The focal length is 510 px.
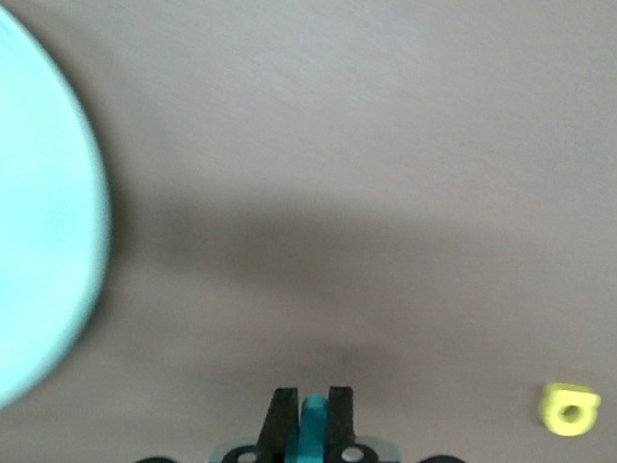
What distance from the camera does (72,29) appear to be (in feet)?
0.703

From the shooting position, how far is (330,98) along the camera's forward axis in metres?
0.221

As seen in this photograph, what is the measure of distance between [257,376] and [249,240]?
67mm

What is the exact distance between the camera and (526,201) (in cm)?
23.2

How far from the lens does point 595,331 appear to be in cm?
24.5

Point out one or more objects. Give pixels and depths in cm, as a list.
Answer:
- plate [0,208]: 22.3 cm

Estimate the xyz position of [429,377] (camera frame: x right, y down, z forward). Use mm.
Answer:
(60, 72, 248)

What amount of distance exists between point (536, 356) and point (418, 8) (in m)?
0.176

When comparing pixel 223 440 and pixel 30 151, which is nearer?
pixel 30 151

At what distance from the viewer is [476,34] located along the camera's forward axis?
8.54 inches

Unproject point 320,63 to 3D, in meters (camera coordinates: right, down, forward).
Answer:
(0.005, -0.073, 0.218)

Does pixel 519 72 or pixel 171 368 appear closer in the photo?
pixel 519 72

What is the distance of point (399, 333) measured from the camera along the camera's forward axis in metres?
0.243

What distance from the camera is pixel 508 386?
250mm

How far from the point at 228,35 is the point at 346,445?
17.0cm

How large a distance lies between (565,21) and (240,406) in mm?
234

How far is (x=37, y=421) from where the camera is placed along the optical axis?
248 millimetres
